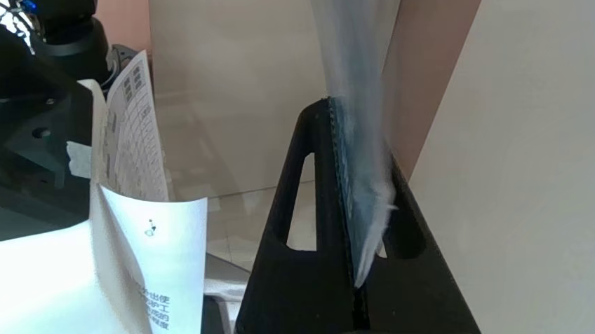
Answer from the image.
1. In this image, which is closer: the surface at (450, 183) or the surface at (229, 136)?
The surface at (450, 183), it seems.
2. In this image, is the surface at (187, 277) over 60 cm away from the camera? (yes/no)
No.
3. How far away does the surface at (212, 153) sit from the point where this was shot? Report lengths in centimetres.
Close to 103.0 cm.
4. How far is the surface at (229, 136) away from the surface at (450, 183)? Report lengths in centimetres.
Close to 52.3 cm.
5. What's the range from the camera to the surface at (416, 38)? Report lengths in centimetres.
Depth: 84.3 cm.
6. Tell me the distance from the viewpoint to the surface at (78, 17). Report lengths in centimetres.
I'd estimate 48.9 cm.
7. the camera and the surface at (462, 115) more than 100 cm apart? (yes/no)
No.
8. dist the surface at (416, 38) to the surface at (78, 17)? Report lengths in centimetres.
Around 59.2 cm, point to point.
